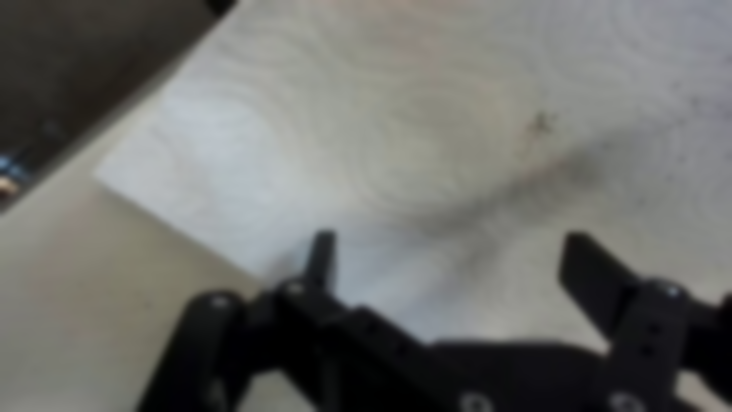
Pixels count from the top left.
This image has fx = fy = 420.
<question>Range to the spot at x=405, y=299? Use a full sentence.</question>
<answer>The spot at x=405, y=299 has a depth from the camera of 21.1 cm.</answer>
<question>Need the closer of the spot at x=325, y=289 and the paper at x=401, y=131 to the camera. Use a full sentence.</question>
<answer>Between the spot at x=325, y=289 and the paper at x=401, y=131, the one more in the foreground is the spot at x=325, y=289.</answer>
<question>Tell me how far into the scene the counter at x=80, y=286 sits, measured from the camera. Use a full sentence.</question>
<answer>From the viewpoint of this photo, the counter at x=80, y=286 is 18.8 cm away.</answer>
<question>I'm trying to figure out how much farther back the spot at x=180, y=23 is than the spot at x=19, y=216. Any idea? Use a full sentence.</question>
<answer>The camera's distance to the spot at x=180, y=23 is greater than its distance to the spot at x=19, y=216 by 74.6 cm.</answer>
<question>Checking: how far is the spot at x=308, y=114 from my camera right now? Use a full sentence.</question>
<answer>The distance from the camera to the spot at x=308, y=114 is 14.8 cm.</answer>
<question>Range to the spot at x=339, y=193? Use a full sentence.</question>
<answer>The spot at x=339, y=193 lies at roughly 16.9 cm from the camera.</answer>
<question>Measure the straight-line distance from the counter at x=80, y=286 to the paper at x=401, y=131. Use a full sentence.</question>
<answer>The segment joining the counter at x=80, y=286 and the paper at x=401, y=131 has a length of 15.8 cm.</answer>
